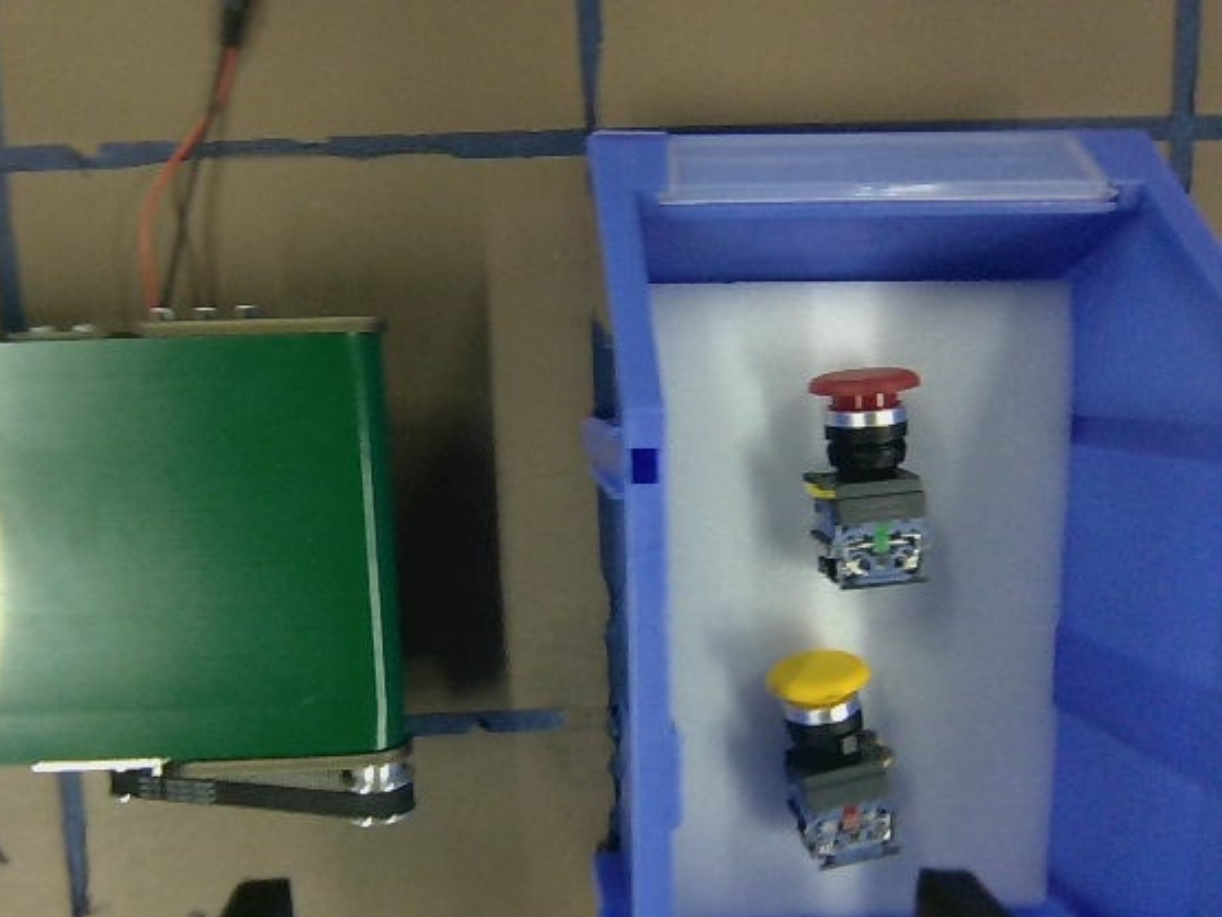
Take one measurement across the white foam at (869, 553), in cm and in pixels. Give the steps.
Actual size ≈ 25.5 cm
Edge pixels: (859, 285), (884, 911)
Apparent size = sqrt((884 - 859)^2 + (911 - 285)^2) = 626 px
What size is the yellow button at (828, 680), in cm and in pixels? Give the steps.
Actual size ≈ 3.7 cm
Edge pixels: (765, 680), (867, 680)
Apparent size = 867 - 765 = 102 px
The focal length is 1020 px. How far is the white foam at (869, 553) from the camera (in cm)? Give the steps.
Depth = focal length * actual size / apparent size = 1020 * 25.5 / 626 = 41.5 cm
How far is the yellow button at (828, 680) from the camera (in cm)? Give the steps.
Depth = focal length * actual size / apparent size = 1020 * 3.7 / 102 = 37.0 cm
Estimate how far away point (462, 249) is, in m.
0.410
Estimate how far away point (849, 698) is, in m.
0.379
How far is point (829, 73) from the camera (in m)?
0.403
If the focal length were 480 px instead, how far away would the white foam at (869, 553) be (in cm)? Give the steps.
Depth = focal length * actual size / apparent size = 480 * 25.5 / 626 = 19.6 cm
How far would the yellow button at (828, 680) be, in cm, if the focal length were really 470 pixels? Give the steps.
Depth = focal length * actual size / apparent size = 470 * 3.7 / 102 = 17.0 cm
